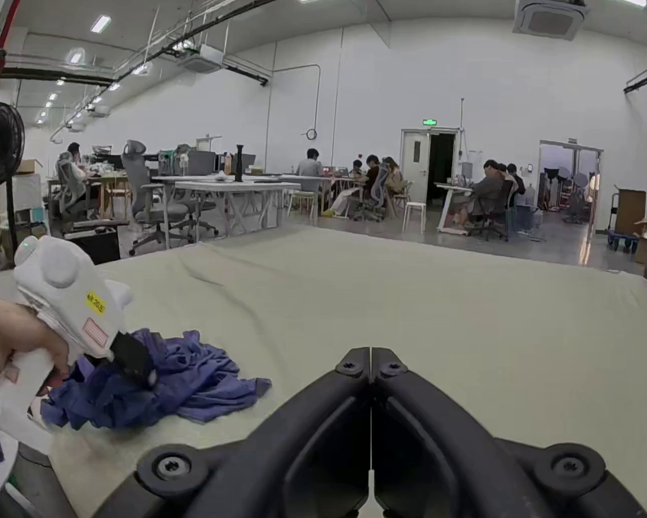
Q1. The spot at (302, 207): more than 12 feet from the lens or not?
A1. yes

Q2. Of the spot at (367, 71) and the spot at (572, 90), which has the smaller depth?
A2. spot at (572, 90)

Q3. Measure the spot at (544, 124) to the spot at (255, 55), straight line. Use feet. Digits only.
A3. 30.4

Q4. What is the depth value of the spot at (263, 417) (feet)? Digits only.
A4. 1.2

